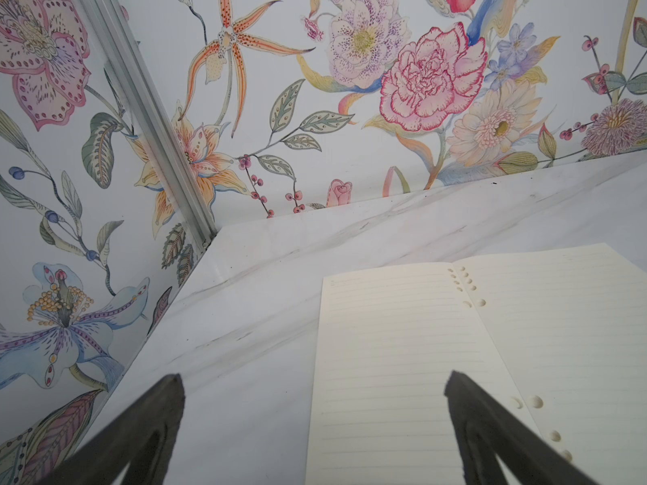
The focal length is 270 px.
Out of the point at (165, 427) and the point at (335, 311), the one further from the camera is the point at (335, 311).
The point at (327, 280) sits 329 millimetres from the camera.
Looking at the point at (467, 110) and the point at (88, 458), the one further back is the point at (467, 110).
